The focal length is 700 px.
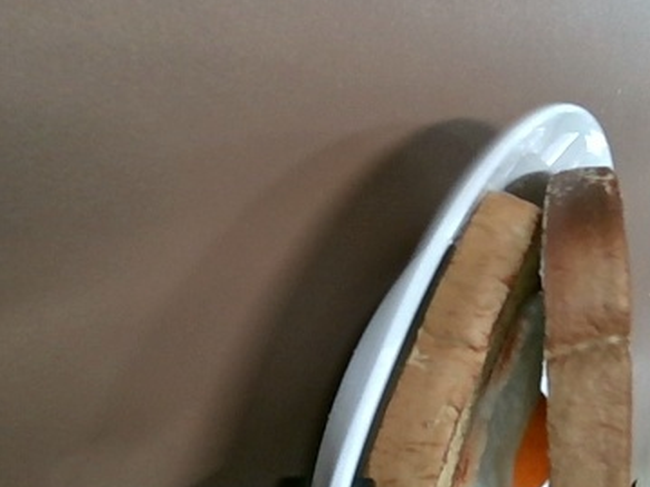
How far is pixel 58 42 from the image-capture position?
102 mm

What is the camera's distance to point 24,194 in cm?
10.2

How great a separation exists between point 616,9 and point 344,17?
8.36 inches

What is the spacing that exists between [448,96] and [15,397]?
0.139 m

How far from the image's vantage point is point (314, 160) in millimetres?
154

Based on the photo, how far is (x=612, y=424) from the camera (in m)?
0.143

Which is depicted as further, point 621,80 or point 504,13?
point 621,80

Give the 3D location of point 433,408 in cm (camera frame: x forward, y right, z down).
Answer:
(15.3, 2.4, 3.6)

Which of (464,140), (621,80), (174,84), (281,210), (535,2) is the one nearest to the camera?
(174,84)

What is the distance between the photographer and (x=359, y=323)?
180 millimetres

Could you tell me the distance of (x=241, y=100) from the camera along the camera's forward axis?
0.134m

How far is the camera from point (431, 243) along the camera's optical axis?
0.149 m

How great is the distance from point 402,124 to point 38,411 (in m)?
0.111

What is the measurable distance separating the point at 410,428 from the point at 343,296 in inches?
1.45

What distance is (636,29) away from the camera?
0.349 m

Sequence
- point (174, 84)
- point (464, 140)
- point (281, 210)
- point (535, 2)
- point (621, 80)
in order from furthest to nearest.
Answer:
1. point (621, 80)
2. point (535, 2)
3. point (464, 140)
4. point (281, 210)
5. point (174, 84)

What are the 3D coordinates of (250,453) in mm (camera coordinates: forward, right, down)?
(155, -16, 46)

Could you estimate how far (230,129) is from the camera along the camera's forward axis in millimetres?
132

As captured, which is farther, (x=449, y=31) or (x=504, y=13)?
(x=504, y=13)

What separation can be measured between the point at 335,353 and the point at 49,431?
0.077 m

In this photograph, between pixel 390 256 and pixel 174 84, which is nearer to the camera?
pixel 174 84

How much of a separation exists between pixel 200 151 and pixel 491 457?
109 millimetres

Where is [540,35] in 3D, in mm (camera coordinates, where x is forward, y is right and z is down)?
(246, 77, -74)
